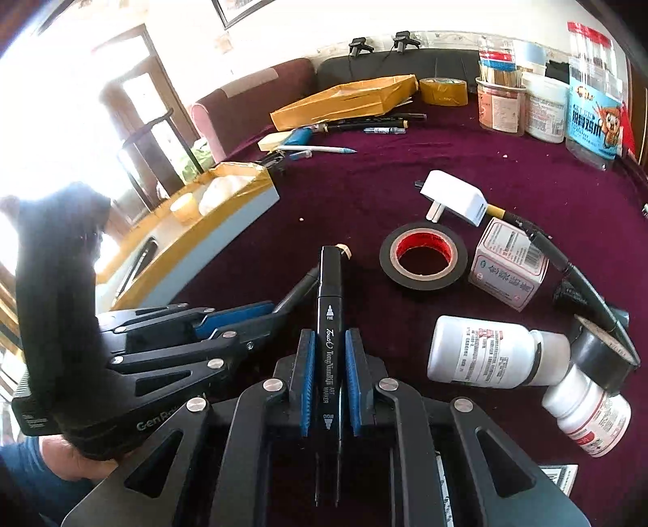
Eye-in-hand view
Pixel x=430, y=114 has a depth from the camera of 0.36 m.
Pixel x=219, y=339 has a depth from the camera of 0.11 m.
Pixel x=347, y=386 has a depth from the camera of 0.10 m.
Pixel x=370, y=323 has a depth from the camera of 0.15 m.
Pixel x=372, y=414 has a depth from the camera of 0.07 m.
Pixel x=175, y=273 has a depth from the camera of 0.21 m.
